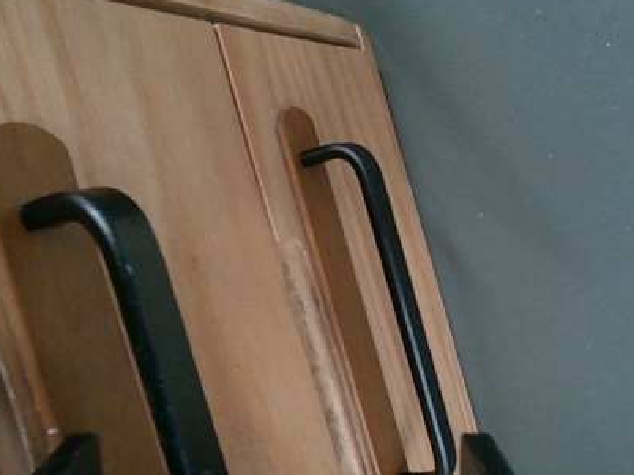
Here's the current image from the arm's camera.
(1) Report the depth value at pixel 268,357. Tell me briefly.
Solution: From the viewpoint of this photo, pixel 268,357 is 22.9 centimeters away.
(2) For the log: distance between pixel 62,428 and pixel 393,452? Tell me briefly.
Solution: The direct distance between pixel 62,428 and pixel 393,452 works out to 18.3 centimeters.
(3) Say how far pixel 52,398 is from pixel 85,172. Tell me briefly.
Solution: The 3D distance between pixel 52,398 and pixel 85,172 comes to 6.3 centimeters.
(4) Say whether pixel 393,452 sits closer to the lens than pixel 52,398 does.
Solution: no
